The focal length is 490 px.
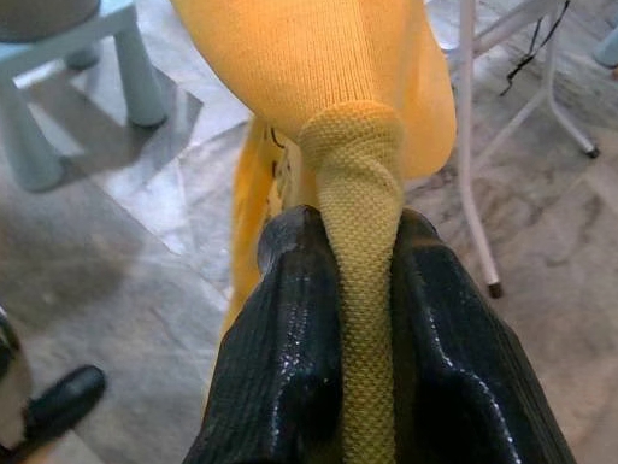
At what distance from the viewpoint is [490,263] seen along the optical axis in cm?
95.0

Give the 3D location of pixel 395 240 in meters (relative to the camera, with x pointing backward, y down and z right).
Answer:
(-0.077, 0.001, 0.014)

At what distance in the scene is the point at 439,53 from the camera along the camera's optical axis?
0.135m

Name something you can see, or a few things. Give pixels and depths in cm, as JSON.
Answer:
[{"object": "shirt", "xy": [364, 235], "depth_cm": 7.4}]

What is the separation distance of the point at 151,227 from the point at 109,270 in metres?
0.111

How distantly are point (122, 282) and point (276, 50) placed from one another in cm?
84.9

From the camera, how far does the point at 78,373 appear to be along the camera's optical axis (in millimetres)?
776

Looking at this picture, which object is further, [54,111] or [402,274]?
[54,111]

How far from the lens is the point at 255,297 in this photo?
6.6cm

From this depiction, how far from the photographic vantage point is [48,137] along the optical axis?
1005 millimetres

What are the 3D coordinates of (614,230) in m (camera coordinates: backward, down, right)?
(-1.097, -0.003, 0.695)

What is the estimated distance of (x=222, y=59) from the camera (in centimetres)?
11.3

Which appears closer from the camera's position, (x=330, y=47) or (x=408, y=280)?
(x=408, y=280)

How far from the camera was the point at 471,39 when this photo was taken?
30.70 inches

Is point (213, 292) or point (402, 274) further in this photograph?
point (213, 292)

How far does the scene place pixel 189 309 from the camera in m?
0.868

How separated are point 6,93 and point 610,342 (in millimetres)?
1174
